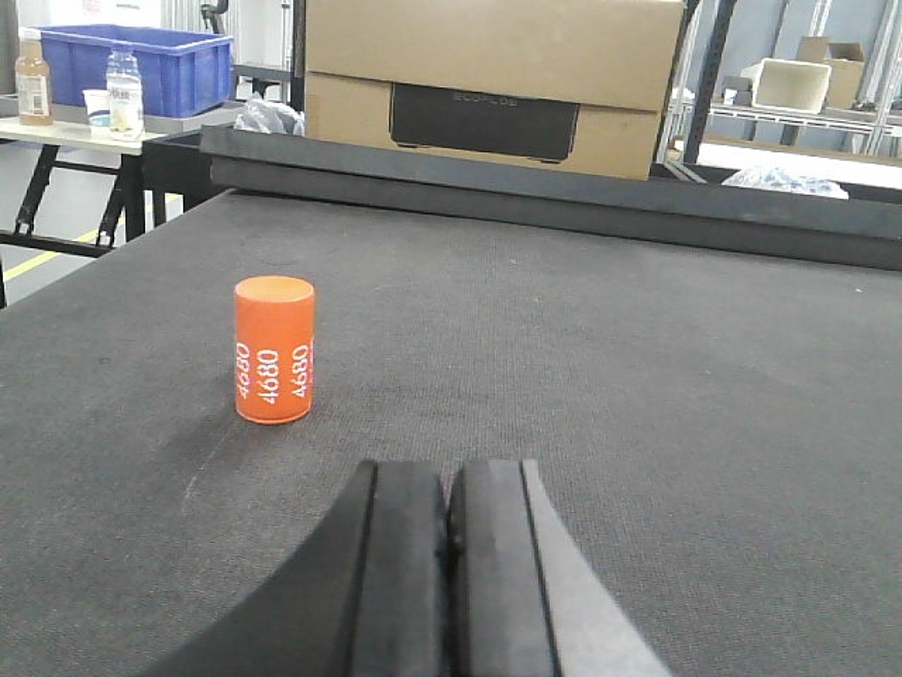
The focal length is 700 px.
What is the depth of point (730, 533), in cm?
36.8
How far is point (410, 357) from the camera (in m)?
0.517
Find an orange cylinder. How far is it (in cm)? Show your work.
Location: (274, 303)
Edges: (275, 277), (275, 423)
Size in pixels = 423 - 277 = 146 px
Actual size ≈ 8.6 cm
Distance from the camera = focal length * actual size / size in pixels = 700 * 8.6 / 146 = 41.2 cm
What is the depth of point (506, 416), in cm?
45.0
